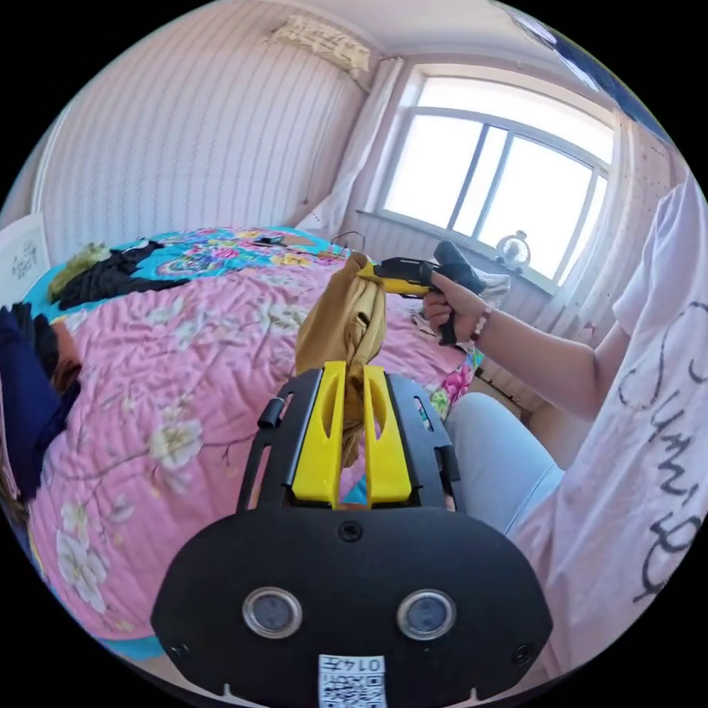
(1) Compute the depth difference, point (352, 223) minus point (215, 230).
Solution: 0.80 meters
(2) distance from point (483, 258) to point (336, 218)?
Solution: 1.62 meters
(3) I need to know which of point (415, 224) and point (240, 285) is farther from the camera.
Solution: point (415, 224)
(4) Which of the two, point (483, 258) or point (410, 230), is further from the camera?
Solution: point (410, 230)
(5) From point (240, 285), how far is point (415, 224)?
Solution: 1.96 meters
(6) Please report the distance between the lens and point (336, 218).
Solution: 2.20 meters
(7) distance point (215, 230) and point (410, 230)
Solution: 1.82 meters
